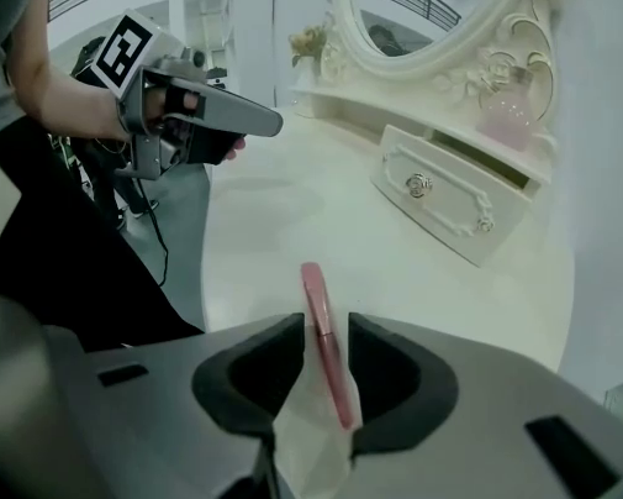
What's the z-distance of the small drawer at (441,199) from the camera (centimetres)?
About 14.2 centimetres.
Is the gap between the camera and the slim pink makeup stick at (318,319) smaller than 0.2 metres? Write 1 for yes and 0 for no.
1
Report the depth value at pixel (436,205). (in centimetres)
About 14.8 centimetres.
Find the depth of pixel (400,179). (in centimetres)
About 17.7 centimetres.
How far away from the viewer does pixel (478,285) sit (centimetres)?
About 12.7 centimetres.
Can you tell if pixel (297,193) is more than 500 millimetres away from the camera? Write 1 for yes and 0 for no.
0
